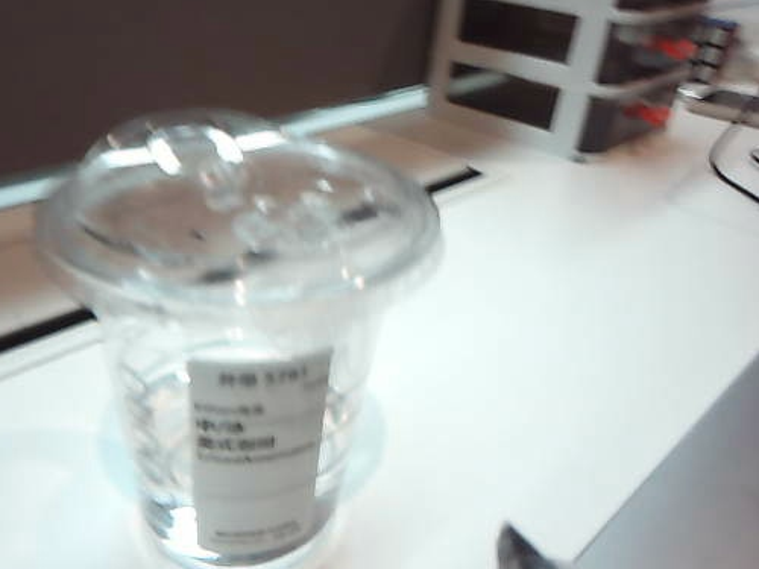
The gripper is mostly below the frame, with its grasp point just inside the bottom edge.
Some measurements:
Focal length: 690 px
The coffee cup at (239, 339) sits 13.9 cm from the camera.
